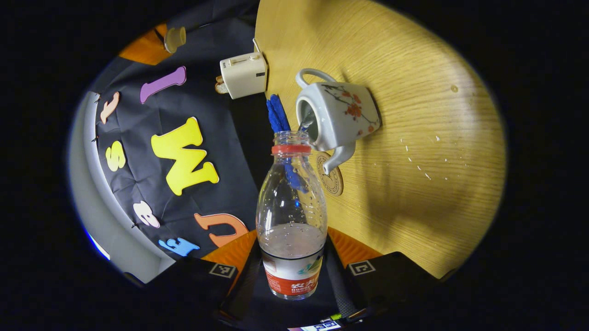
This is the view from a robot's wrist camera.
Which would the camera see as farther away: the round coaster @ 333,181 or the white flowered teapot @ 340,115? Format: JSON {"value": "round coaster"}
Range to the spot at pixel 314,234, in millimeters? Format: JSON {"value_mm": 94}
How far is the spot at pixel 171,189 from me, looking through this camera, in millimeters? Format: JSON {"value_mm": 524}
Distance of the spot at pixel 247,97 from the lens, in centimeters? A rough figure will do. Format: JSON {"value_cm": 52}
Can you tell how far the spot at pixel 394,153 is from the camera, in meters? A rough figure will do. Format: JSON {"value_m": 0.11}
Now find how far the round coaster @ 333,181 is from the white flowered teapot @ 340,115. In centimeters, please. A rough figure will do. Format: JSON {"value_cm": 18}
